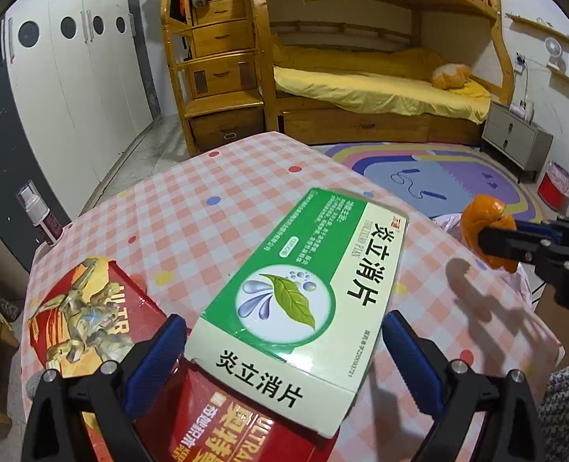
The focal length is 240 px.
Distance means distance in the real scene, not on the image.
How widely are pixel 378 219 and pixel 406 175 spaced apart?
1.049m

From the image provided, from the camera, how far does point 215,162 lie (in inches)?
12.15

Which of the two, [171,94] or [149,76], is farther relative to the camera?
[171,94]

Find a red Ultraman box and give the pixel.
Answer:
[99,315]

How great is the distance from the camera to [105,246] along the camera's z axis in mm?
209

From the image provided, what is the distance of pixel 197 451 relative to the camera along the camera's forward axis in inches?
2.60

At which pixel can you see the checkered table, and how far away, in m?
(214, 204), 0.240 m

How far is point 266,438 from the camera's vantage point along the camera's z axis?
7.7cm

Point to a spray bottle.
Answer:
[39, 216]

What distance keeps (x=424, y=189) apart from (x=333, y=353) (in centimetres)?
109.0

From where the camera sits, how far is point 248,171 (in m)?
0.283

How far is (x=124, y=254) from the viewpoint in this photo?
19.8 centimetres

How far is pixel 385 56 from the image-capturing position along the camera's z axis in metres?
1.856

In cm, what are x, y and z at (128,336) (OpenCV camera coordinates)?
(-8.1, 5.3, 9.9)

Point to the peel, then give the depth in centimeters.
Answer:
(487,224), 11.6 centimeters

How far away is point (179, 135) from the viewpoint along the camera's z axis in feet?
5.434

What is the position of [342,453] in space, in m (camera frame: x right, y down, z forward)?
(0.030, 0.113, 0.083)

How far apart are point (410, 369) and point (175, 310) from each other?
5.89 inches

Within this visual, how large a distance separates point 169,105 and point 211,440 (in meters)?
2.785

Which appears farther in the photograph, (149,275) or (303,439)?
(149,275)

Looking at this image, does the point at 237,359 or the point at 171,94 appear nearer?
the point at 237,359
